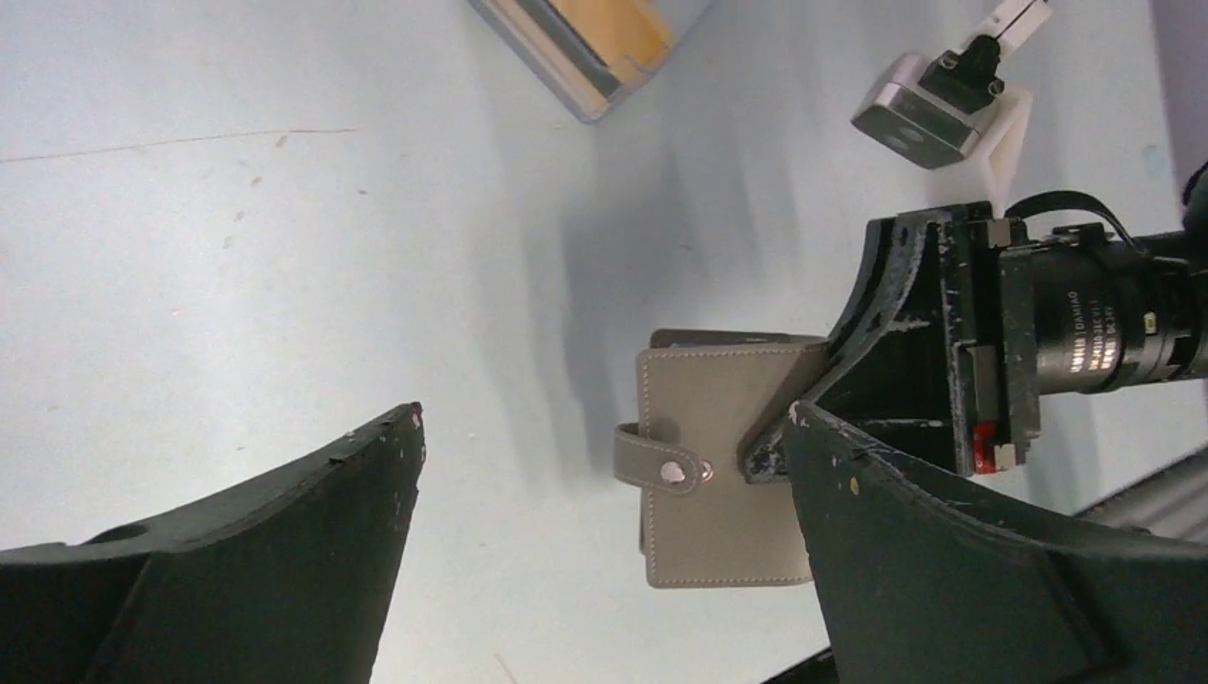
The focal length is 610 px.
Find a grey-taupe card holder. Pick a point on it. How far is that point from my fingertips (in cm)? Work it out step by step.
Where the fingertips would meet: pixel (601, 421), depth ≈ 14.9 cm
Grey-taupe card holder: pixel (718, 378), depth ≈ 24.7 cm
Forward = object depth − fingertip depth = 24.7 − 14.9 = 9.8 cm
Right of the fingertips ≈ 4.6 cm
Down from the fingertips ≈ -0.5 cm
Distance = √(forward² + right² + down²) = √(9.8² + 4.6² + (-0.5)²) = 10.8 cm
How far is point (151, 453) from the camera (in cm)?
22.2
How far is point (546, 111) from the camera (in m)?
0.30
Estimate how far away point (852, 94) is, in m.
0.39
